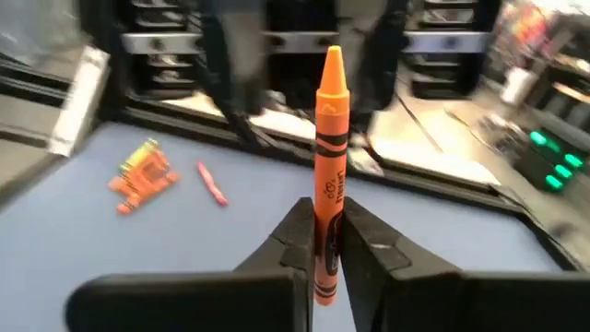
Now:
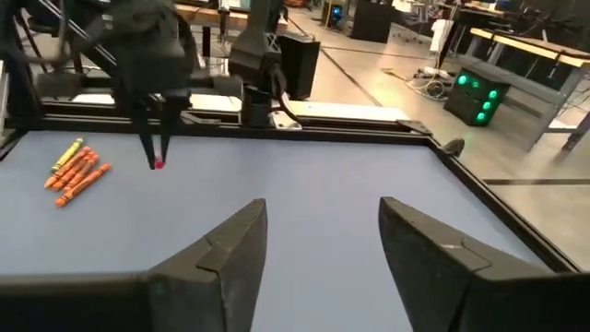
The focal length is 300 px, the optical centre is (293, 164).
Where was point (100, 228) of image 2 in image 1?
[158, 250]
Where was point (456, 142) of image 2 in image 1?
[565, 225]
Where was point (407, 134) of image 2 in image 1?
[500, 202]
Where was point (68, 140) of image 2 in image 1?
[142, 138]
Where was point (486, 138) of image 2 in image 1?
[557, 208]
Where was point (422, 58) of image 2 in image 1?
[492, 107]
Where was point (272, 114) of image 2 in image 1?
[350, 150]
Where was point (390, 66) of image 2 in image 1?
[453, 108]
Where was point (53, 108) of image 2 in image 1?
[133, 102]
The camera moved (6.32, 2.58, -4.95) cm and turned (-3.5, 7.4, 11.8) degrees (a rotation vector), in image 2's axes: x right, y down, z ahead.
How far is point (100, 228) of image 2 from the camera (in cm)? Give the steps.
Same point in image 1: (158, 250)
Lens distortion: small
With the camera's turn undone = (158, 250) rotated by (3.5, -7.4, -11.8) degrees = (132, 266)
Disparity in y = 266 - 228 = 38 px
Pixels from centre = 266 - 164 = 102 px
Depth = (focal length × move down - pixels from centre × move ahead) / disparity = (300 × 2.58 - 102 × (-4.95)) / 38 = (774 - (-504.9)) / 38 = 1278.9 / 38 = 33.7 cm
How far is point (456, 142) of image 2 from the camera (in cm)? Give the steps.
Same point in image 1: (565, 225)
Lens distortion: small
With the camera's turn undone = (565, 225) rotated by (3.5, -7.4, -11.8) degrees = (505, 154)
Disparity in x = 505 - 456 = 49 px
Pixels from centre = 505 - 293 = 212 px
Depth = (focal length × move right - pixels from centre × move ahead) / disparity = (300 × 6.32 - 212 × (-4.95)) / 49 = (1896 - (-1049.4)) / 49 = 2945.4 / 49 = 60.1 cm
